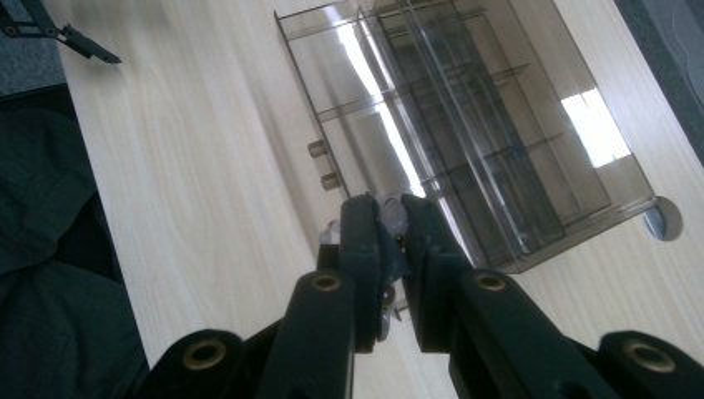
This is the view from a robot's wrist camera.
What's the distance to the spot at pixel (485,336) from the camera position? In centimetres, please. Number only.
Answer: 6.0
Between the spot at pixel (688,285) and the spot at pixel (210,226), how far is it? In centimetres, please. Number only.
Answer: 48.5
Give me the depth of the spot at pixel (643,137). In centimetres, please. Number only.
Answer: 40.6
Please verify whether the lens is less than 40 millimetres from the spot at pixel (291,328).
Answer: nope
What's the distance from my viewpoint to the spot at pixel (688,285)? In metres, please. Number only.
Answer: 0.378
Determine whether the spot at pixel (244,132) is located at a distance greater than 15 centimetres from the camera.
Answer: yep
